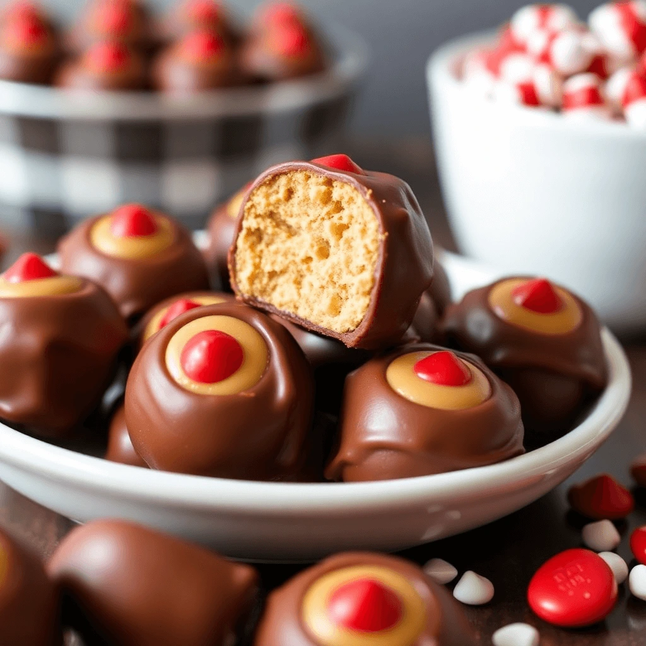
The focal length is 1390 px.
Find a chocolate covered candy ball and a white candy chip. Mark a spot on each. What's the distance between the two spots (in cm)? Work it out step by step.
Chocolate covered candy ball: at (333, 250), depth ~ 24.2 cm
White candy chip: at (474, 589), depth ~ 23.2 cm
Offset in the image plane ~ 6.1 cm
Depth offset = 24.2 - 23.2 = 1.0 cm
Total distance = sqrt(offset in the image plane**2 + depth offset**2) = sqrt(6.1**2 + 1.0**2) = 6.2 cm
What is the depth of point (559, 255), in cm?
33.9
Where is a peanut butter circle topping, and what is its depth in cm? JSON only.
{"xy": [211, 354], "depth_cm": 22.7}
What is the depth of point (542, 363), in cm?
25.6
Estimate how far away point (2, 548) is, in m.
0.201
